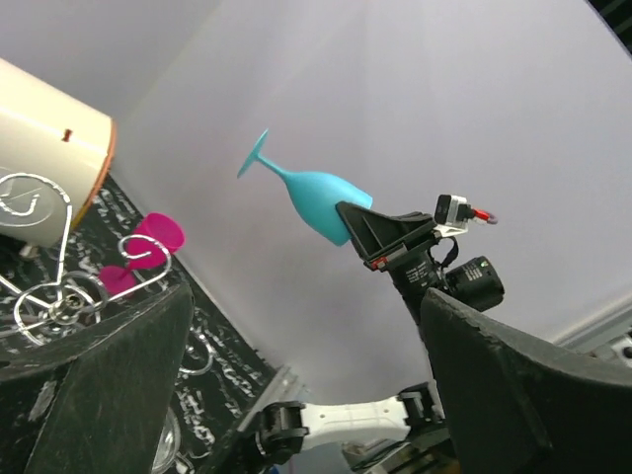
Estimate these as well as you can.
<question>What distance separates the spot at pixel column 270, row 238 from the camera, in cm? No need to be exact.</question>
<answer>92</answer>
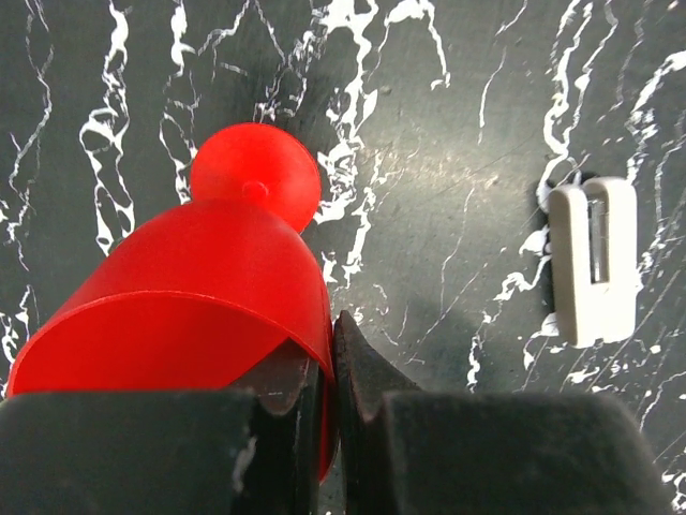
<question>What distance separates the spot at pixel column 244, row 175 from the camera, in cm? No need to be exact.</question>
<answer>22</answer>
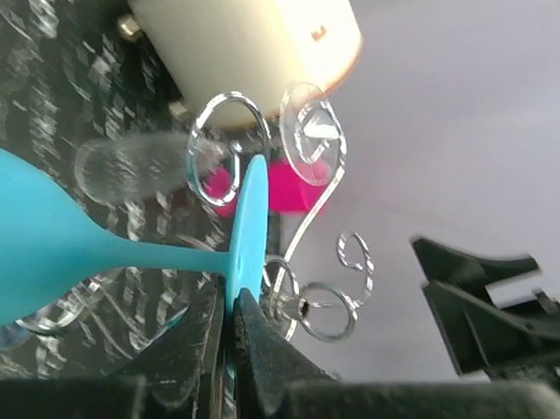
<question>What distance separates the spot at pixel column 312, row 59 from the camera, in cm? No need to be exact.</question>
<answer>55</answer>
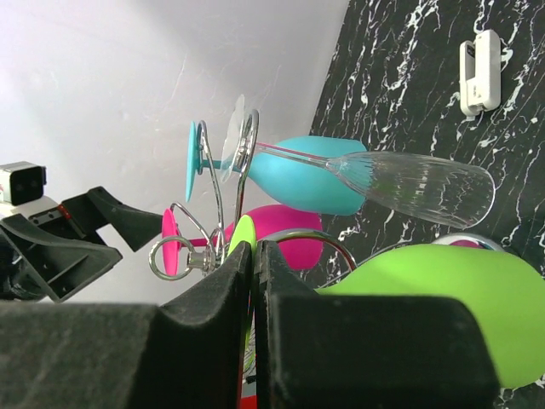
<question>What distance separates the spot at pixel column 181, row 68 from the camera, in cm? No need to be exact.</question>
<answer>71</answer>
